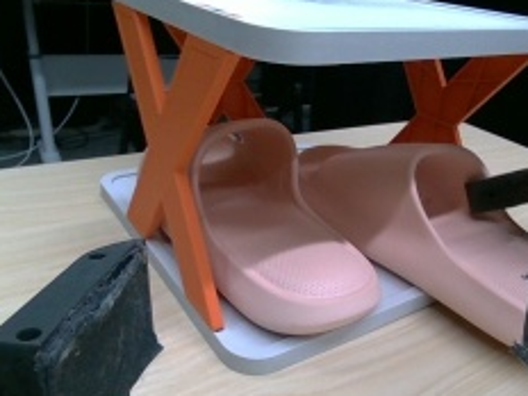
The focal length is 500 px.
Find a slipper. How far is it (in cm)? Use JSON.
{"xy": [383, 192], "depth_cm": 32.7}
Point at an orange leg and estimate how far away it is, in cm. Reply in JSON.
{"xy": [447, 101], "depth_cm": 39.2}
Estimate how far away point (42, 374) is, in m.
0.06
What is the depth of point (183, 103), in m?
0.24
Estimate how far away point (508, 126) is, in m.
1.21
